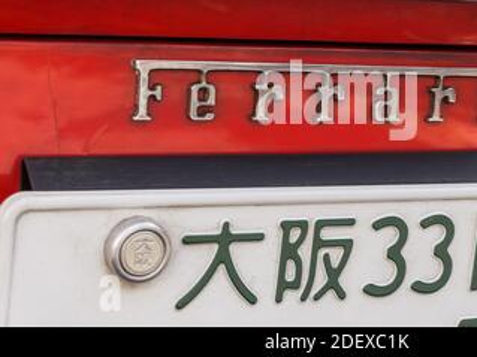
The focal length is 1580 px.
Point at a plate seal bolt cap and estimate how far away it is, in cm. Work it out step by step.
Pixel: (136, 248)
Edge pixels: (109, 268), (163, 230)
Size in the image = √((163 - 109)² + (268 - 230)²) = 66 px
Actual size ≈ 3.5 cm
Distance = focal length · actual size / size in the image = 1580 · 3.5 / 66 = 83.8 cm
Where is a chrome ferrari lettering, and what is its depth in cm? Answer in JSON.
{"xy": [322, 96], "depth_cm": 88.5}
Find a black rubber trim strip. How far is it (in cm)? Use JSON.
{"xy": [301, 168], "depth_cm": 88.4}
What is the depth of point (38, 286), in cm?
82.5
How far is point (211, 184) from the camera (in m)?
0.86
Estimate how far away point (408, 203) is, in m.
0.90
